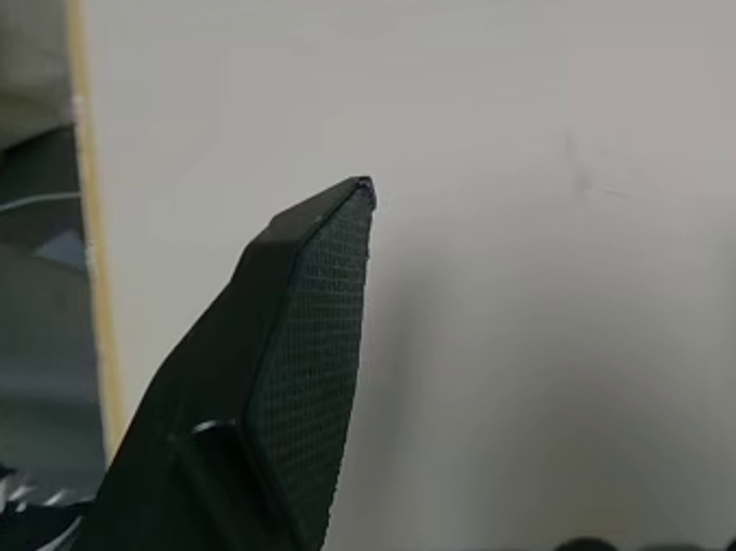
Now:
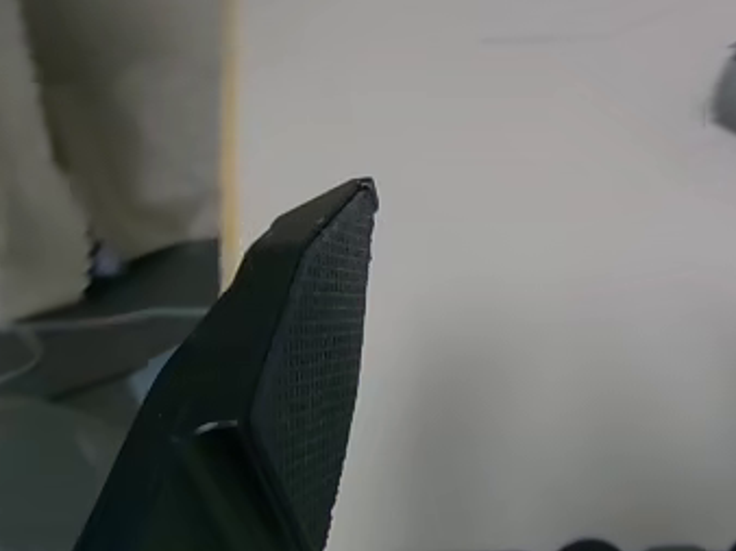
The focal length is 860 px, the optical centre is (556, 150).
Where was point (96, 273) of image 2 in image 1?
out of view
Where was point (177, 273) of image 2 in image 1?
[53, 159]
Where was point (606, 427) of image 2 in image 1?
[448, 86]
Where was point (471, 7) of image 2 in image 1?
out of view
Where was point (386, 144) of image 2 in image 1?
out of view
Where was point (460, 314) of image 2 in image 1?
[311, 16]
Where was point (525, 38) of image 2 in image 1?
out of view
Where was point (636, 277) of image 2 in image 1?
out of view
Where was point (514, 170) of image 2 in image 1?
out of view
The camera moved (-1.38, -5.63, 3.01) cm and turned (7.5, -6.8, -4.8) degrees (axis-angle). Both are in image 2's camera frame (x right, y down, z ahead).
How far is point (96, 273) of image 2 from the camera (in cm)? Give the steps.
Same point in image 1: out of view, so can't triangulate
Depth ≈ 120.4 cm
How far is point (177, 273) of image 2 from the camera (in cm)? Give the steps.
Same point in image 1: (53, 159)
Lens distortion: small
With the camera's turn undone = (53, 159) rotated by (-7.5, 6.8, 4.8) degrees = (175, 232)
Parallax in y = 232 − 273 = -41 px
Pixels from centre = 232 − 150 = 82 px
Depth = (focal length × move down − pixels from centre × move ahead) / parallax = (860 × (-5.63) − 82 × 3.01) / (-41) = (-4841.8 − 246.82) / (-41) = -5088.62 / (-41) = 124.1 cm
